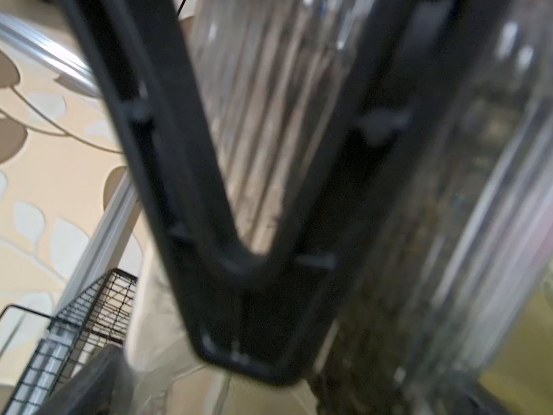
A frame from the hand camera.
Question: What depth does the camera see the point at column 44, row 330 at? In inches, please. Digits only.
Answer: 14.1

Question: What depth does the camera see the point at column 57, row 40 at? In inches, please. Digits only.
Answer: 20.4

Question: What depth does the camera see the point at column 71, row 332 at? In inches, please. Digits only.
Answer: 14.0

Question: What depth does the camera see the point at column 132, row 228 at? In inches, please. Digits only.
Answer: 18.6

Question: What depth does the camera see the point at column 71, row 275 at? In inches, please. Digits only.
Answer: 15.9

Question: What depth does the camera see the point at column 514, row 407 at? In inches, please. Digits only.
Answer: 5.3

